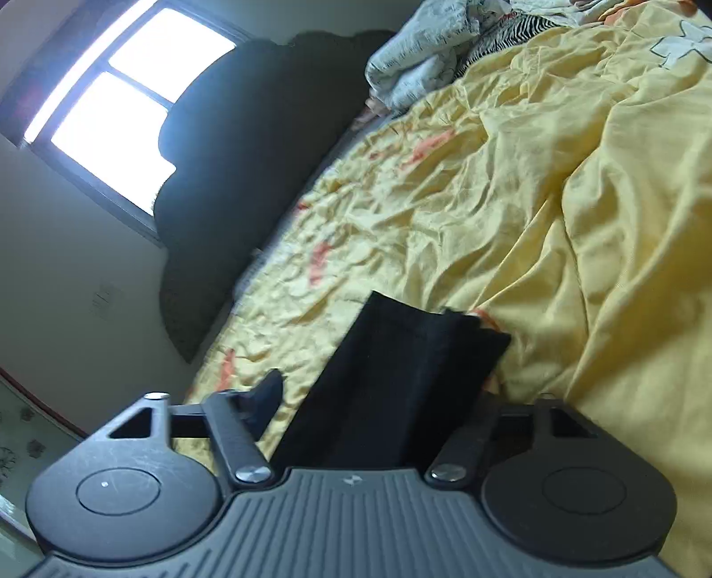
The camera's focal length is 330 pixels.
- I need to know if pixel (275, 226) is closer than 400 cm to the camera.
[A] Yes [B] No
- [A]
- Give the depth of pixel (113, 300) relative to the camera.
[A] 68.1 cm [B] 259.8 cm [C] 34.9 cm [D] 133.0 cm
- [D]
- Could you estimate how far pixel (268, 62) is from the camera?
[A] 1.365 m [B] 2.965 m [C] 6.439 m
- [A]
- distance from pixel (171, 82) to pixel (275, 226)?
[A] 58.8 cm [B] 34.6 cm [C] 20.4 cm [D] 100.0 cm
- [D]
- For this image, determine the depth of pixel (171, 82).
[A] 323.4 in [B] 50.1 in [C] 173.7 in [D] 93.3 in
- [B]
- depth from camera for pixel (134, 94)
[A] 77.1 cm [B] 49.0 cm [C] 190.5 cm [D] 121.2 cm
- [D]
